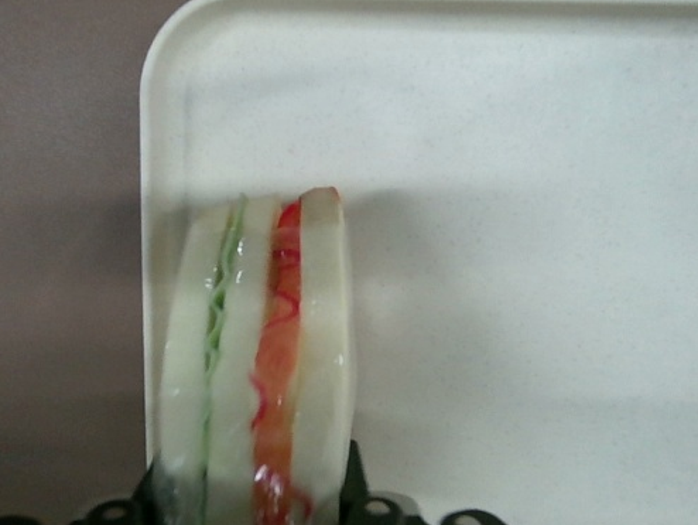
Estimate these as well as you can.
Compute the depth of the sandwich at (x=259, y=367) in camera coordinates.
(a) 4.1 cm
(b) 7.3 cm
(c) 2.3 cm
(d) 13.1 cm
(d)
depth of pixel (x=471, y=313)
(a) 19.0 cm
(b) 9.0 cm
(a)
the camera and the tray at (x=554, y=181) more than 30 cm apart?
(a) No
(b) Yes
(a)
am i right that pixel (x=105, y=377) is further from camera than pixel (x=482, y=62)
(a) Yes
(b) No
(a)
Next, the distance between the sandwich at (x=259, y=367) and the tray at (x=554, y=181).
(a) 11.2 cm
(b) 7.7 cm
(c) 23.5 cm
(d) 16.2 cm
(a)
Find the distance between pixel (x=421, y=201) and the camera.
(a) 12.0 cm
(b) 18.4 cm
(b)
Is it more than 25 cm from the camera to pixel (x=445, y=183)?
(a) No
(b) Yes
(a)
